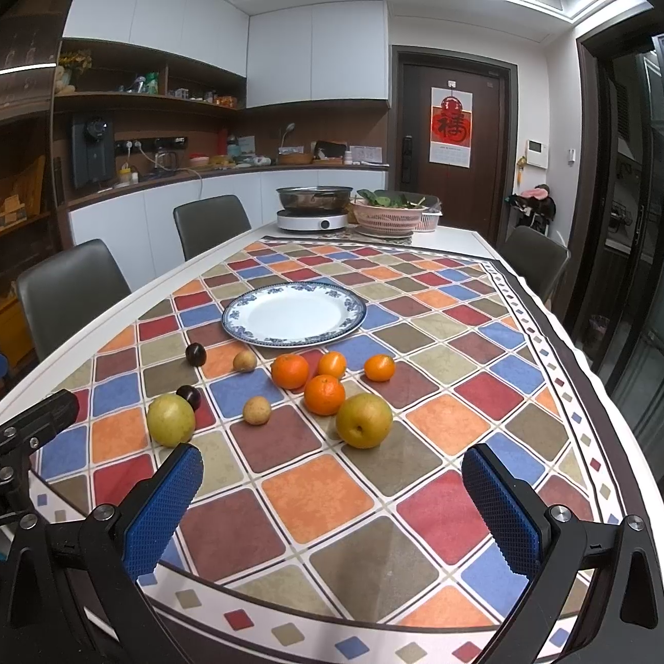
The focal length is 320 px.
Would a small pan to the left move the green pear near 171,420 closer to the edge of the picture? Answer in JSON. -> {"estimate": "no"}
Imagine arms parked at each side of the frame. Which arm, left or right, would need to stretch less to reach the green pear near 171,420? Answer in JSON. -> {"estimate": "left"}
